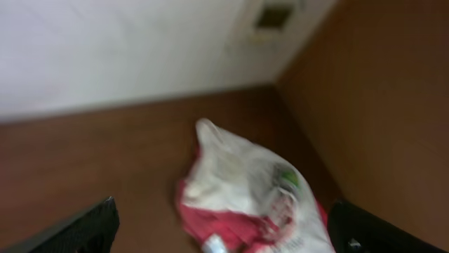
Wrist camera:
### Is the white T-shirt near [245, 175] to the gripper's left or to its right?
right

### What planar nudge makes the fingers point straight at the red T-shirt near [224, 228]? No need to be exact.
0 centimetres to the right; 24 centimetres down

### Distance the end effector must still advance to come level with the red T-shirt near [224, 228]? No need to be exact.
approximately 20 centimetres

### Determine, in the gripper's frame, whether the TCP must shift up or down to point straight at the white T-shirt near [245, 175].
down

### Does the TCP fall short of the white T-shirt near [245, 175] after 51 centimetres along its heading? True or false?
false

